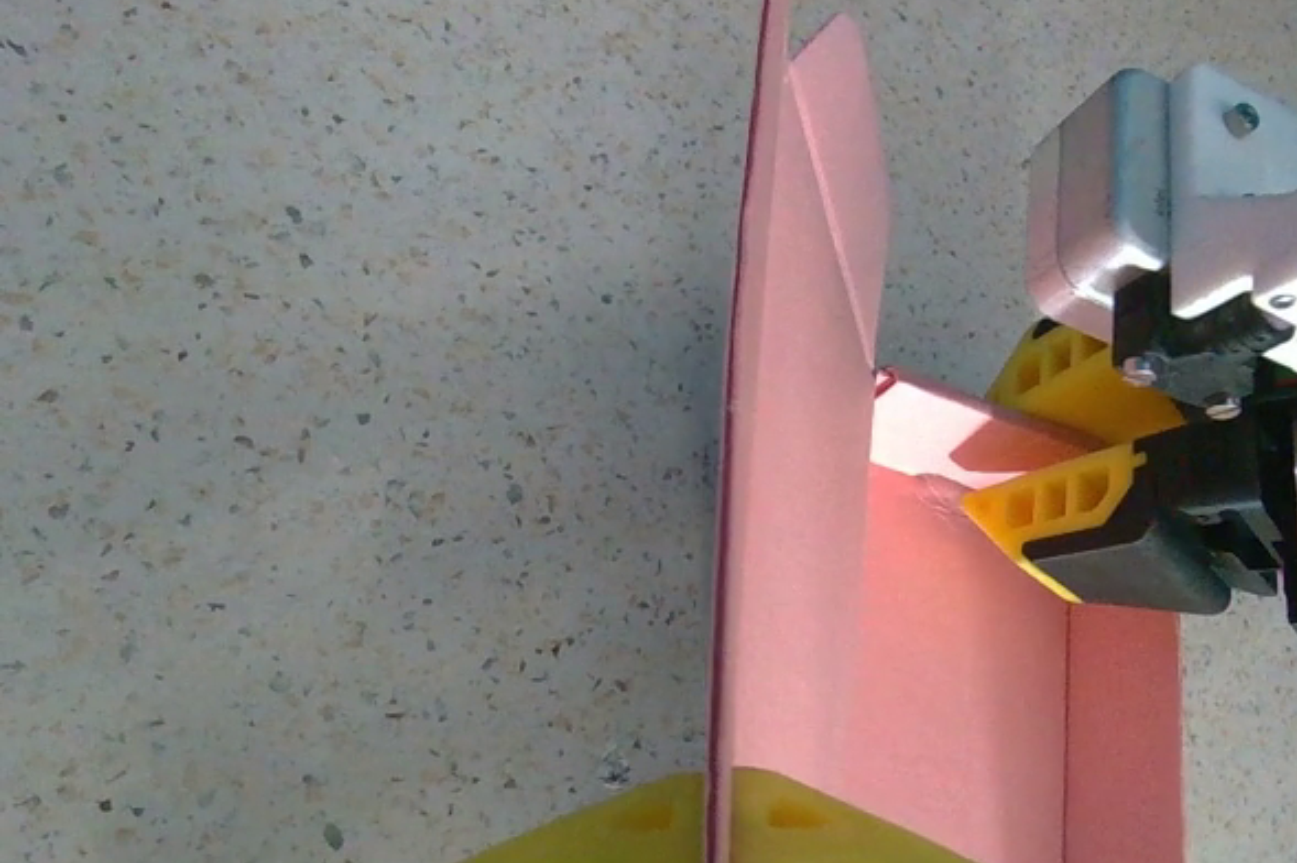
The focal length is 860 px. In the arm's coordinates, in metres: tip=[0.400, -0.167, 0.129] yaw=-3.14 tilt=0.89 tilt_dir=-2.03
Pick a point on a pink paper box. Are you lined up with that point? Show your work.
Pink paper box: pixel (897, 672)
Where the gripper would land if lowered straight down: (467, 792)
Gap right in the picture ≈ 0.105 m
Gap up in the picture ≈ 0.030 m
Picture right, in the arm's axes = (cos(yaw), sin(yaw)) = (cos(-3.14), sin(-3.14)) = (-1.000, -0.002)
Picture up, in the arm's axes = (-sin(yaw), cos(yaw)) = (0.002, -1.000)
Move = gap right * picture right + gap up * picture up = 0.105 * (-1.000, -0.002) + 0.030 * (0.002, -1.000) = (-0.105, -0.030) m
New position = tip + move = (0.400, -0.167) + (-0.105, -0.030) = (0.295, -0.197) m
Distance to move = sqrt((-0.105)^2 + (-0.030)^2) = 0.109 m
Lined up (within 0.02 m)? 0.109 >= 0.02, so no
